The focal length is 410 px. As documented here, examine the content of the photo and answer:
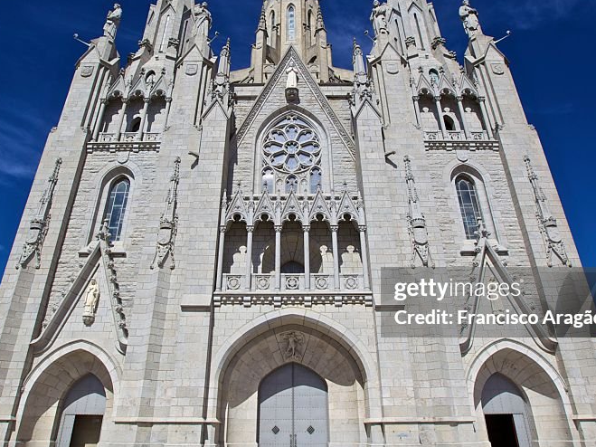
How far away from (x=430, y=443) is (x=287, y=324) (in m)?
5.83

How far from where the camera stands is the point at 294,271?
60.1 feet

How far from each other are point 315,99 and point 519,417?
53.2 ft

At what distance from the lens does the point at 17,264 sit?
15459 millimetres

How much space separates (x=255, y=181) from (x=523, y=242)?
11.8 meters

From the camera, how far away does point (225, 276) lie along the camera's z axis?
50.3 feet

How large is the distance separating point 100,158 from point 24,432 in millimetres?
11000

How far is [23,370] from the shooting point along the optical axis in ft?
46.6

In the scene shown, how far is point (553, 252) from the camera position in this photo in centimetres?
1614

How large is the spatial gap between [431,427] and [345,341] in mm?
3640

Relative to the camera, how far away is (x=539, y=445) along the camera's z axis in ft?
48.2

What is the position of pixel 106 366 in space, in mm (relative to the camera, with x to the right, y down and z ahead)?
(-6777, 5010, 14600)

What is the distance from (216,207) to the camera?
16.1 meters

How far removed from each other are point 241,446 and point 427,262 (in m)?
9.12

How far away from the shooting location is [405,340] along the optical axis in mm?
14170

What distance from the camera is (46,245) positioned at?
636 inches

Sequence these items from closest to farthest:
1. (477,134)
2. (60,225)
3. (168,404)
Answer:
(168,404) → (60,225) → (477,134)

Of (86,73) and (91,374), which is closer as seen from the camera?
(91,374)

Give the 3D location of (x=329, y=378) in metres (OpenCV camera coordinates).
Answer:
(1.14, 5.61, 15.31)

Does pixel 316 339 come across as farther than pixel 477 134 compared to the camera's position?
No

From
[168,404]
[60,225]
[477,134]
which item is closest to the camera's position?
[168,404]

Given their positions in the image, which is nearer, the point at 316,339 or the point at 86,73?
the point at 316,339

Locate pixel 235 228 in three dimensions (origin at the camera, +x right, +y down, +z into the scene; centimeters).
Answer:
(-270, 17, 1752)
